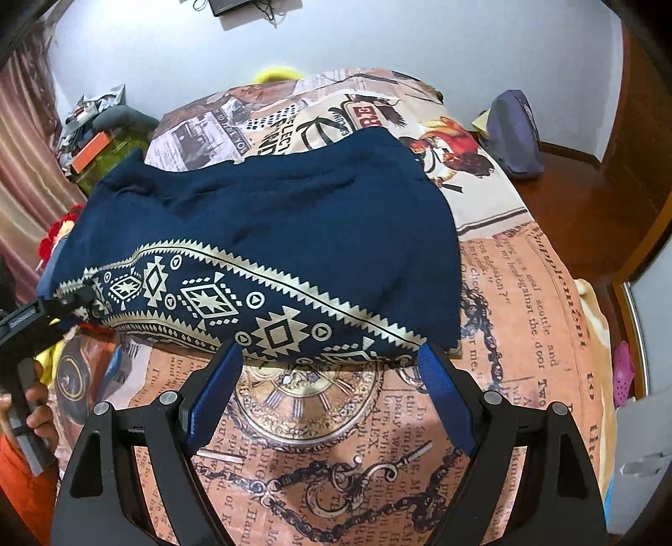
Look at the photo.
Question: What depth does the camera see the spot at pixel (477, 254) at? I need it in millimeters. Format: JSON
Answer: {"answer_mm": 223}

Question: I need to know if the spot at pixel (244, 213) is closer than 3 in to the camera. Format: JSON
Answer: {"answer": false}

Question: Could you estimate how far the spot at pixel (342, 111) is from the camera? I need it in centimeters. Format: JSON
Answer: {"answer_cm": 37.5}

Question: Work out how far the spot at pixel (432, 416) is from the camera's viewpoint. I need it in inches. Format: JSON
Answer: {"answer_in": 6.1}

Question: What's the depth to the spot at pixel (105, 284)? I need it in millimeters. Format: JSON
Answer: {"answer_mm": 181}

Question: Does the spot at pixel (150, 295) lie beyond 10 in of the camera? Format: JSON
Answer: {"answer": false}

